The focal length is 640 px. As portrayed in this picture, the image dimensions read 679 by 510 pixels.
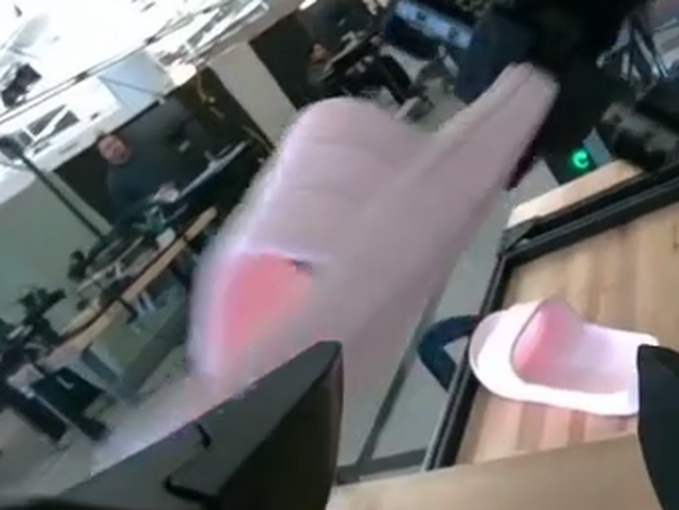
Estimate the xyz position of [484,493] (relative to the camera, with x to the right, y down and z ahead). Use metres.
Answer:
(0.081, 0.134, 0.348)

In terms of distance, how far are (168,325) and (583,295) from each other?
131.84 inches

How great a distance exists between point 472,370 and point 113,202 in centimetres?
376.2

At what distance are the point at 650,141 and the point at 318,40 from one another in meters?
5.14

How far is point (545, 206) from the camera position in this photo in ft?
3.02

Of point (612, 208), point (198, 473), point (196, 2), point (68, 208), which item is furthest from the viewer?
point (196, 2)

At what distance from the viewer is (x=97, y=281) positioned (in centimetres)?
378.8

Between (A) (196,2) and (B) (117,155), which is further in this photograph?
(A) (196,2)

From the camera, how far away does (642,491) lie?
274 mm

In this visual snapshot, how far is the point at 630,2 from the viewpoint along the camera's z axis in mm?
288

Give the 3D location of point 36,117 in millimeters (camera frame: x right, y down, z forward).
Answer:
(-1847, -849, 4300)

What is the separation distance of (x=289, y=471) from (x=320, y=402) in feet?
0.04

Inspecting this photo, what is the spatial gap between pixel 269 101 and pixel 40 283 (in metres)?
2.08

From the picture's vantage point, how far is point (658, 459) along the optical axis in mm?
88

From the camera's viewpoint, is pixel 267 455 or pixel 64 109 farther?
pixel 64 109

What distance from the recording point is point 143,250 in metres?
3.90

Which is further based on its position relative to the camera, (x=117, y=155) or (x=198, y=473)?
(x=117, y=155)

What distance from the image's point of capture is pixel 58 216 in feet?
13.15

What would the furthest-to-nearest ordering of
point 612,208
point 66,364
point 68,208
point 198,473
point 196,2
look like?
point 196,2 → point 68,208 → point 66,364 → point 612,208 → point 198,473

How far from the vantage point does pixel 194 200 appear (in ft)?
13.51

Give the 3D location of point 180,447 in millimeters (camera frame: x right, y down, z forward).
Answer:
(-16, 20, 69)

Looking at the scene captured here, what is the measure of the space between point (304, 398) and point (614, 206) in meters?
0.78

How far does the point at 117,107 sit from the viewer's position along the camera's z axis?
456.0cm
